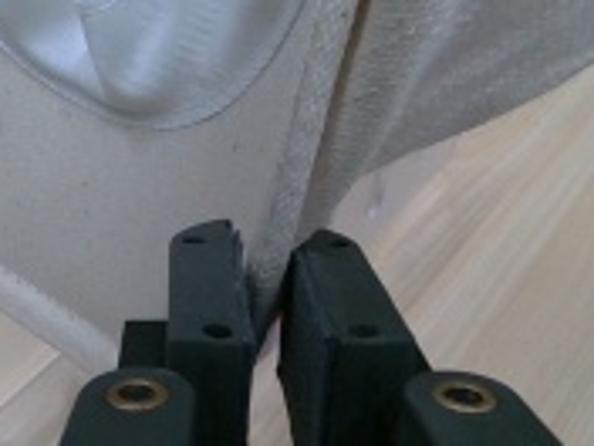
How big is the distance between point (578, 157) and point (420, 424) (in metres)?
0.33

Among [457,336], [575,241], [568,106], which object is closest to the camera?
[457,336]

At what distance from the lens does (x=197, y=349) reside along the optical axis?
0.08 m

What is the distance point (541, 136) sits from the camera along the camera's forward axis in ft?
1.25

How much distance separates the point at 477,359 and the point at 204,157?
0.570 ft

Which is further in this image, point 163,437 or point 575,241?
point 575,241

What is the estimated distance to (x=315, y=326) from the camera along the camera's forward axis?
3.48 inches

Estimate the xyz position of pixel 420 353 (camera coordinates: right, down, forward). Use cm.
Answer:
(1.4, 1.5, 8.4)

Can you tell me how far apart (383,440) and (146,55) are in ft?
0.35

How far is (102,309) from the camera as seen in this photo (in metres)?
0.17

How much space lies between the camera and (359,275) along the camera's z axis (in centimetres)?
10.1

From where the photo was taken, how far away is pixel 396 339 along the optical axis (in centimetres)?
8.4

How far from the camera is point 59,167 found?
16.8cm

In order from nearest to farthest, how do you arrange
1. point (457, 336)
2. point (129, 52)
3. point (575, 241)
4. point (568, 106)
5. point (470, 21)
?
point (470, 21) → point (129, 52) → point (457, 336) → point (575, 241) → point (568, 106)

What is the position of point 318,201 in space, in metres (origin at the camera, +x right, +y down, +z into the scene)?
(0.003, -0.003, 0.106)

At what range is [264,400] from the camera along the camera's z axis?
0.27m

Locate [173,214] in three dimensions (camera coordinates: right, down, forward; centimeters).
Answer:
(-2.7, -0.2, 16.0)

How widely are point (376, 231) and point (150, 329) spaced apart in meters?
0.23

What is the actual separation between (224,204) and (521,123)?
10.81 inches

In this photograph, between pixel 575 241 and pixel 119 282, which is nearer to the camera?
pixel 119 282

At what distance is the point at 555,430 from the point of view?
10.72 inches

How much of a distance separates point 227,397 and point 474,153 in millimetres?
306

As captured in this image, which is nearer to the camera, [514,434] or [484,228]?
[514,434]
